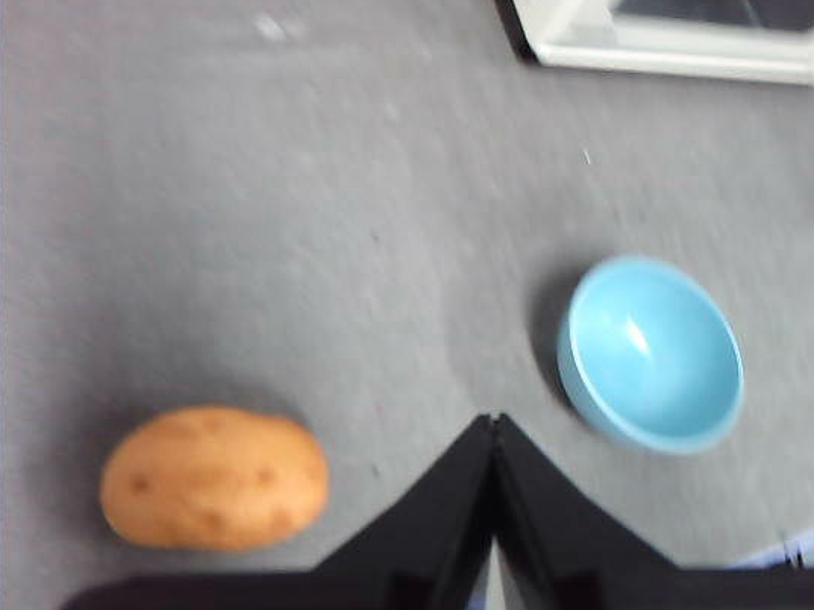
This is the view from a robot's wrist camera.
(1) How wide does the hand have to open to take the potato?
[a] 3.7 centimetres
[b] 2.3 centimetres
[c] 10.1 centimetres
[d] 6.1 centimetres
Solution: d
